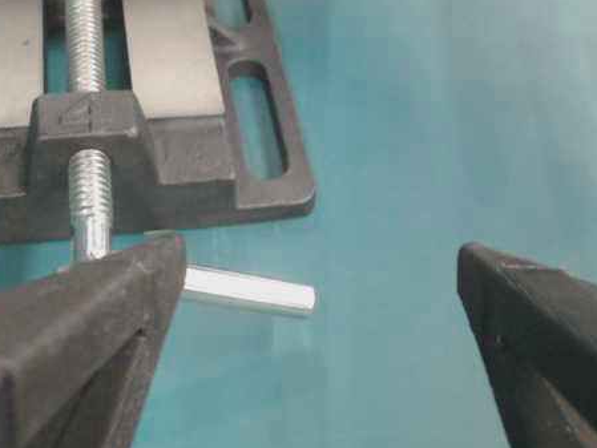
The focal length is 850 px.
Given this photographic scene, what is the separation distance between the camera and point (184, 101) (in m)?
0.331

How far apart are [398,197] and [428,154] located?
0.029 meters

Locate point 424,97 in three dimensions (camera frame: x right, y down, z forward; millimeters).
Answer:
(58, -58, 386)

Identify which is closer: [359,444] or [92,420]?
[92,420]

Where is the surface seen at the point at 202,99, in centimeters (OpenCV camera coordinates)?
(-3.8, -4.9, 33.3)

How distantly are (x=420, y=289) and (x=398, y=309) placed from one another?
0.043ft

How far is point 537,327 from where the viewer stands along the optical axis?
125mm

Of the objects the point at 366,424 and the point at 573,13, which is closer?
the point at 366,424

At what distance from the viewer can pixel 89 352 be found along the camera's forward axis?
11.2 centimetres

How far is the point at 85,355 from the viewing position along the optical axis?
111 millimetres

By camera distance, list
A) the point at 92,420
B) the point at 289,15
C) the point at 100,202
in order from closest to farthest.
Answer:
the point at 92,420
the point at 100,202
the point at 289,15

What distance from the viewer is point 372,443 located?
0.932ft

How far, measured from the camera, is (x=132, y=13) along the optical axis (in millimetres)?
361

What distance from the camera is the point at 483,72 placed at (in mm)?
400

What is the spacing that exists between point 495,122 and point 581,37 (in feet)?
0.278

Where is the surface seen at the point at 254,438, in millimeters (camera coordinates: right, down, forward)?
(-14, 71, 281)

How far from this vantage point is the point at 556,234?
0.345m

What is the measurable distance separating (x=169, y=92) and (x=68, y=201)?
6.3 centimetres

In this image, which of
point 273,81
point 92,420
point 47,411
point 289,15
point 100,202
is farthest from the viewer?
point 289,15

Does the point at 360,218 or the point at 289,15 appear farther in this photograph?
the point at 289,15

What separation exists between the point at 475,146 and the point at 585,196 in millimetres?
51

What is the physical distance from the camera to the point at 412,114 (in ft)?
1.241
